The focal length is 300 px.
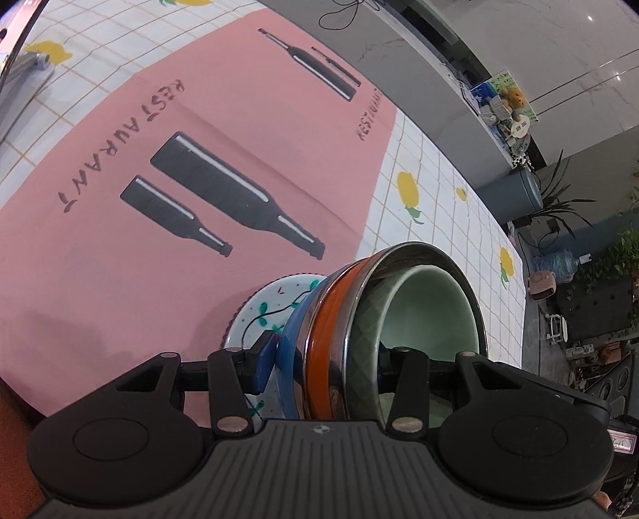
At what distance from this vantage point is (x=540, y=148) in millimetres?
1435

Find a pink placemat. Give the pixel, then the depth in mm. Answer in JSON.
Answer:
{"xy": [119, 260], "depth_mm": 177}

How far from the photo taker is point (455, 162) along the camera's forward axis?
1.539 metres

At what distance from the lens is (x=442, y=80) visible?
115.8cm

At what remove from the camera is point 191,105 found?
239mm

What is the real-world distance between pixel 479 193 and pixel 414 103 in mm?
662

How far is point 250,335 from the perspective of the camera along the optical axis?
0.196m

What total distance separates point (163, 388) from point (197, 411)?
0.434 ft

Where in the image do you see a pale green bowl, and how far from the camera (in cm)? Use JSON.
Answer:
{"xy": [431, 311], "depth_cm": 16.7}

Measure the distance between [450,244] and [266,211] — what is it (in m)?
0.311

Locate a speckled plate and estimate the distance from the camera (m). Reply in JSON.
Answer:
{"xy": [255, 319], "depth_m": 0.201}

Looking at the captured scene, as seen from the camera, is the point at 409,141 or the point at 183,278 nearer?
the point at 183,278

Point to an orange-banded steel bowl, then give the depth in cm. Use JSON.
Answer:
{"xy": [328, 331], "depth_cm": 11.2}

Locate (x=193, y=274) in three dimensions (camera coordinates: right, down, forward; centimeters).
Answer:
(-9.4, 0.6, 20.8)

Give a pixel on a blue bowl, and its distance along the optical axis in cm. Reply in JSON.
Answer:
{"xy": [289, 347], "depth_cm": 12.8}

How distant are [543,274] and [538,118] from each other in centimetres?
119.3

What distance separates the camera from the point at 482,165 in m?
1.479

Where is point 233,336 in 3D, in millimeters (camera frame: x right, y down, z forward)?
(-57, 46, 187)

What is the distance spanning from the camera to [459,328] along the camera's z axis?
16.2 centimetres

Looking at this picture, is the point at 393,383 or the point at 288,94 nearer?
the point at 393,383

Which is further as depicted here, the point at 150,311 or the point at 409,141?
the point at 409,141

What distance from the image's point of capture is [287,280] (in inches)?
8.66
